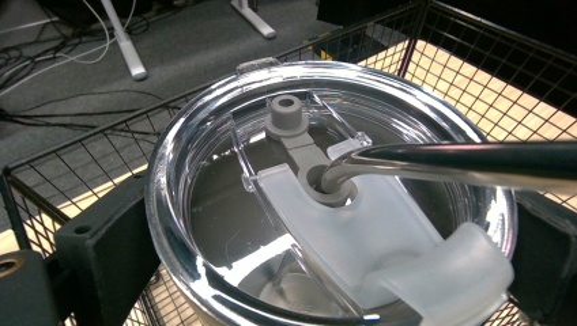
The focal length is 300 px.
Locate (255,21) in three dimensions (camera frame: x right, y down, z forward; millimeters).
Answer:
(-203, -864, 1784)

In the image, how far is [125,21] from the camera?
1705mm

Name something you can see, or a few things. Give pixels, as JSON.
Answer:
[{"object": "metal straw", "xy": [462, 162]}, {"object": "tumbler", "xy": [225, 204]}, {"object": "clear lid", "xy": [204, 122]}]

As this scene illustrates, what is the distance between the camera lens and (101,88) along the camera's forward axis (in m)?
1.440

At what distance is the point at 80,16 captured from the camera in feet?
5.405

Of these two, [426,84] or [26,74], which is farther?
[26,74]

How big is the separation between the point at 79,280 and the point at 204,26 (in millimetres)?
2007

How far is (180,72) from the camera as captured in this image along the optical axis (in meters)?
1.518

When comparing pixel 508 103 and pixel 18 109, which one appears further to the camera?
pixel 18 109

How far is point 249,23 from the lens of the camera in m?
1.819

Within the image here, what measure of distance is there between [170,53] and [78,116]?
57.8cm

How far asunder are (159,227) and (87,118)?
60.26 inches

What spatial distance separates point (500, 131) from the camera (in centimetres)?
39.4

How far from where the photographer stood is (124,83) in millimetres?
1464

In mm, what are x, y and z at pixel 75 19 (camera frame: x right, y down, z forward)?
(-1204, -813, 1655)

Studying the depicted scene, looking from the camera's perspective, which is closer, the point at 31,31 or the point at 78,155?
the point at 78,155

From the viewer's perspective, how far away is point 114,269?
0.065m

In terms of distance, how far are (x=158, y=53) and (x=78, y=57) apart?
0.436 meters
